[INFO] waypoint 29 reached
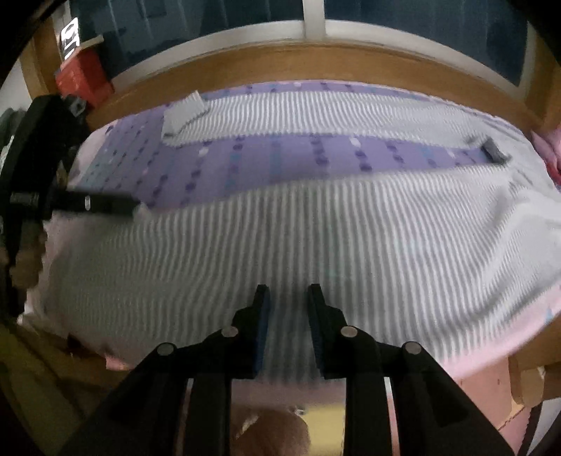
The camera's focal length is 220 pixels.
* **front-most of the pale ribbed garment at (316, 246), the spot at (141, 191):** the pale ribbed garment at (316, 246)
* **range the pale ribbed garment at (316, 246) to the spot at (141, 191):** 0.224 metres
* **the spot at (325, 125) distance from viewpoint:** 0.236 metres
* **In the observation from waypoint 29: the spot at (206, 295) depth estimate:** 0.137 metres
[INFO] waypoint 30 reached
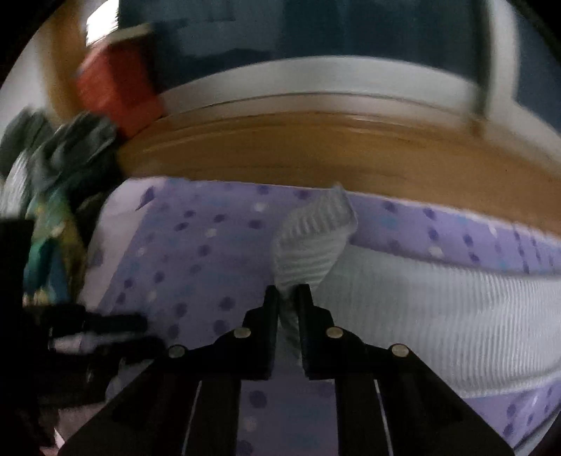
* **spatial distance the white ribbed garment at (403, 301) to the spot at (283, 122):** 0.190 metres
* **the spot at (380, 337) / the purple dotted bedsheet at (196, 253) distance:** 0.165 metres
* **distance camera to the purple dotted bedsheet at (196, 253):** 0.188 metres
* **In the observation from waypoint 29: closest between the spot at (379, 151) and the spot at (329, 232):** the spot at (329, 232)
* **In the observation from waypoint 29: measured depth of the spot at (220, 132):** 0.258 metres
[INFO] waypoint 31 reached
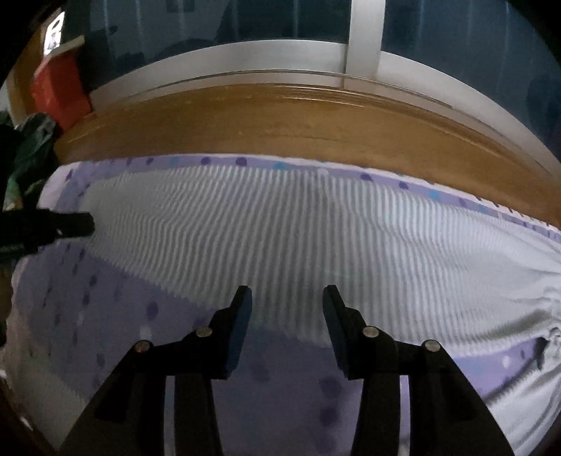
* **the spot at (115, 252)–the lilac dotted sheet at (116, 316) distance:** 0.057 metres
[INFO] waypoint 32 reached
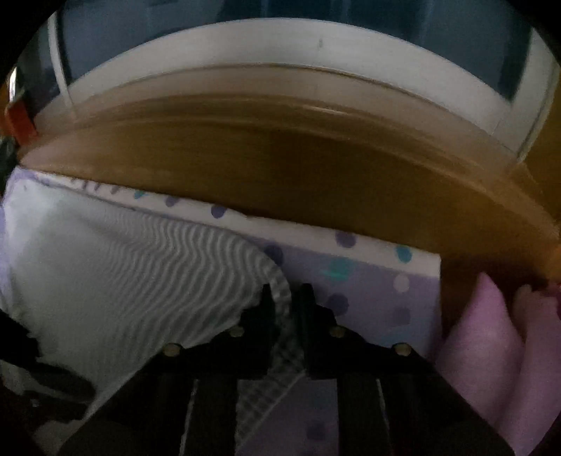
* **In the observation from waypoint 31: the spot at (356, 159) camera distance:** 0.184 metres
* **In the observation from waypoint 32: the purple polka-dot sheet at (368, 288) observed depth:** 0.127 metres
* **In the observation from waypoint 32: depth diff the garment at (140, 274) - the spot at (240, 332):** 0.048 metres
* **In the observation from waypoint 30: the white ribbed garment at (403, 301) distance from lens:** 0.120 metres
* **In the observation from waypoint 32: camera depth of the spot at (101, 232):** 0.144 metres
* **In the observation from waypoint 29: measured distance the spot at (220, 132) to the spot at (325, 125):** 0.137 metres
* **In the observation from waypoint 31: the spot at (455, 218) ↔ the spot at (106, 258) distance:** 0.303 metres
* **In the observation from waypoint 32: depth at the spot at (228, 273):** 0.124 metres
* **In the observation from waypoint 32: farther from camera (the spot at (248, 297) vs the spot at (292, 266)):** the spot at (292, 266)
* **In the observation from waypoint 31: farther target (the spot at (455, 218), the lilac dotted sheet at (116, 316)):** the spot at (455, 218)
